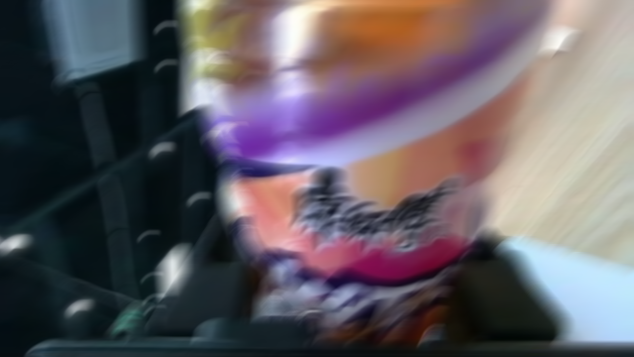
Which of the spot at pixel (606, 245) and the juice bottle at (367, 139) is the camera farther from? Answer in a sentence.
Of the spot at pixel (606, 245) and the juice bottle at (367, 139), the camera is farther from the spot at pixel (606, 245).

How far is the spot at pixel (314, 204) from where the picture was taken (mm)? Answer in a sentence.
The distance from the camera to the spot at pixel (314, 204) is 61 millimeters.

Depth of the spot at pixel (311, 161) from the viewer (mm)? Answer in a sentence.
As far as I can tell, the spot at pixel (311, 161) is 57 millimeters from the camera.

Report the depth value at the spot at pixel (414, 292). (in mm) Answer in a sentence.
The spot at pixel (414, 292) has a depth from the camera of 72 millimeters.

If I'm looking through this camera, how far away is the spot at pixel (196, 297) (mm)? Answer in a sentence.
The distance between the lens and the spot at pixel (196, 297) is 72 millimeters.

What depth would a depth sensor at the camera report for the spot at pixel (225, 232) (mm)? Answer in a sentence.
Measured from the camera, the spot at pixel (225, 232) is 89 millimeters away.

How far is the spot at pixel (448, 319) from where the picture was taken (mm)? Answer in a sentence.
The camera is separated from the spot at pixel (448, 319) by 82 millimeters.

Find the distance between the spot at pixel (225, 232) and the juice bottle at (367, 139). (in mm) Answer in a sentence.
The spot at pixel (225, 232) and the juice bottle at (367, 139) are 53 millimeters apart.

